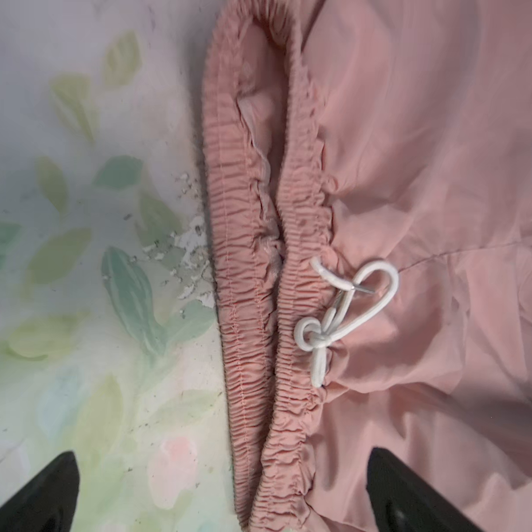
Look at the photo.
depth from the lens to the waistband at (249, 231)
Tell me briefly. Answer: 0.180 meters from the camera.
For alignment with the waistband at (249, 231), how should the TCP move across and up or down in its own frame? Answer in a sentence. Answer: You'd go 0.019 meters to the right and 0.035 meters up.
